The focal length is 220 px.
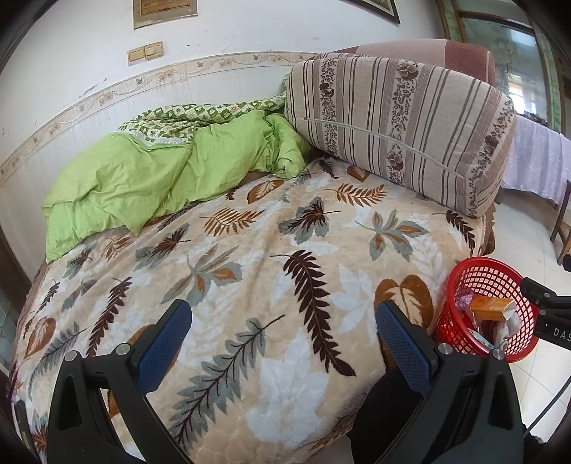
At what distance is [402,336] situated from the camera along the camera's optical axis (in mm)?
78

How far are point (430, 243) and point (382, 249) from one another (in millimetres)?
105

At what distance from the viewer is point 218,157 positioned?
68.8cm

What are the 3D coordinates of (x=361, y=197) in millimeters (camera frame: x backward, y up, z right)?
(-547, 105, 202)

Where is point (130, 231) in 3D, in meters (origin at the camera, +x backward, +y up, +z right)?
(-0.554, 0.020, -0.473)

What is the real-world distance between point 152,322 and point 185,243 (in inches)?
8.77

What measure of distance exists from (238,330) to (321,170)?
0.610 m

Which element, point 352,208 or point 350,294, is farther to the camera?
point 352,208

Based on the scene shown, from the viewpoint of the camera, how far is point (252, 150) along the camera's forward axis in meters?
0.718

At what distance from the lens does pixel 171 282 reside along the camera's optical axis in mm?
368

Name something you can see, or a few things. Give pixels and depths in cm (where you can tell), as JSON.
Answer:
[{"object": "green duvet", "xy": [150, 178], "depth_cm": 57.2}, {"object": "basket", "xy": [489, 281]}, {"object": "leaf-patterned blanket", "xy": [249, 250], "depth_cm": 42.3}]

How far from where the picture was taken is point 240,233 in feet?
1.574

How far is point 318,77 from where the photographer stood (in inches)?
22.50

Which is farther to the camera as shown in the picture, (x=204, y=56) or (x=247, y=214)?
(x=204, y=56)

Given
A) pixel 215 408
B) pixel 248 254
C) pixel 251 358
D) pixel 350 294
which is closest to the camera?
pixel 215 408

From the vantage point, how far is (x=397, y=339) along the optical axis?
0.082 meters

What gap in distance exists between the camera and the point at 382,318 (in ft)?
0.331

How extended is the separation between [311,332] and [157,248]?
414mm
